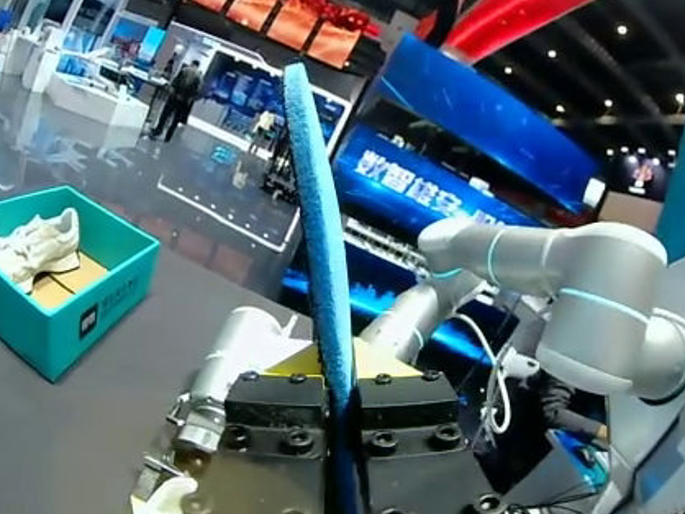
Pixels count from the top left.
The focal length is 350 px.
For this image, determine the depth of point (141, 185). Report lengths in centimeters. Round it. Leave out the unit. 359
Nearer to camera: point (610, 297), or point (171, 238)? point (610, 297)
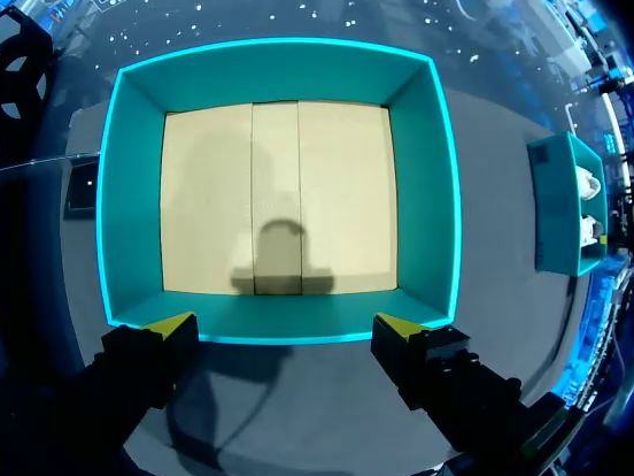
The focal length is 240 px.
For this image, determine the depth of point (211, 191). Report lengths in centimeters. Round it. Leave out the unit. 31
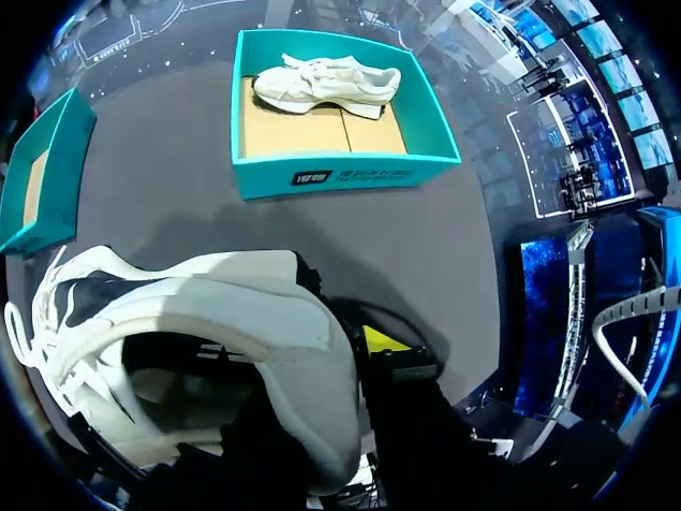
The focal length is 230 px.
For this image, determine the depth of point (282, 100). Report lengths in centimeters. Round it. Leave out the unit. 34
